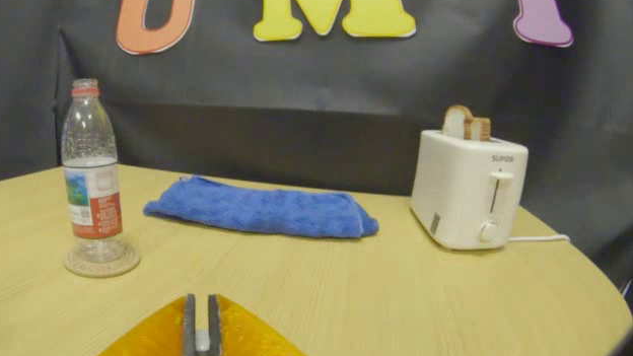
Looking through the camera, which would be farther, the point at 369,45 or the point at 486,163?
the point at 369,45

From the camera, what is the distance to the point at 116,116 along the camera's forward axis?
0.749 meters

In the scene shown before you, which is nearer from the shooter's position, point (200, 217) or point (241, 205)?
point (200, 217)

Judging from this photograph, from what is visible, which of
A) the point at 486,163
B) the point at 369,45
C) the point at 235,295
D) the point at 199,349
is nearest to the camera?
the point at 199,349

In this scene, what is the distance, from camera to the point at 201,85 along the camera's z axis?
68.6 cm

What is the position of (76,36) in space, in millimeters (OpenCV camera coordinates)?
(-730, -527, 722)

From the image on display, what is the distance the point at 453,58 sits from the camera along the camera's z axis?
544 millimetres

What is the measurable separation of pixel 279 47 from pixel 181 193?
403 millimetres

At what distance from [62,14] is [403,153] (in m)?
1.172

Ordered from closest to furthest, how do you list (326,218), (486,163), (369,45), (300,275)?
(300,275) → (486,163) → (326,218) → (369,45)

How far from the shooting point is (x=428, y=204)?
19.62 inches

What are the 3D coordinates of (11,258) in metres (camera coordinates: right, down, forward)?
(-0.339, 0.121, 0.239)

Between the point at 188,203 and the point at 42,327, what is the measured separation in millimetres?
316

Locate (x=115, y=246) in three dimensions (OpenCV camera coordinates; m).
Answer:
(-0.219, 0.094, 0.304)

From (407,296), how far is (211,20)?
73.6 cm

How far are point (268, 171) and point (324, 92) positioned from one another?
22.7cm

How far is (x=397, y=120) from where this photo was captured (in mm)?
610

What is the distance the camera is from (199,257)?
0.356 m

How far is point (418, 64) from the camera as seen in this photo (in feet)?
1.873

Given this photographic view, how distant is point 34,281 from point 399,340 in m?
0.357

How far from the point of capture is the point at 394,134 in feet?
2.040

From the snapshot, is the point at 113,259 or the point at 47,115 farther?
the point at 47,115

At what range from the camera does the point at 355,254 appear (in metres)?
0.411
